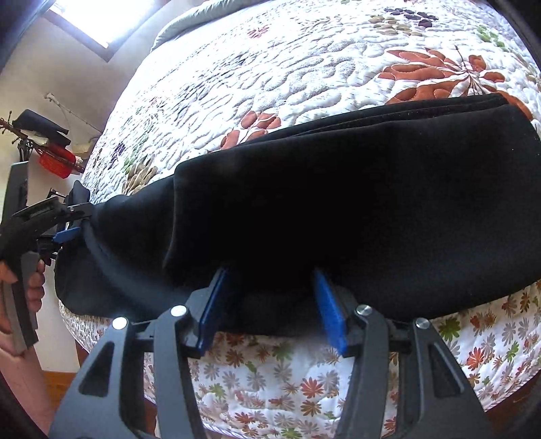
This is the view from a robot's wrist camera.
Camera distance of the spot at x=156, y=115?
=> 30.0 cm
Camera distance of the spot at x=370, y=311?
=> 7.0 cm
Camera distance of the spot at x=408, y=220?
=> 8.7 cm
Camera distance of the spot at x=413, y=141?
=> 8.6 cm
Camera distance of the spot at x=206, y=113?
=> 20.7 cm
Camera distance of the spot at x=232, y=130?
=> 17.3 cm
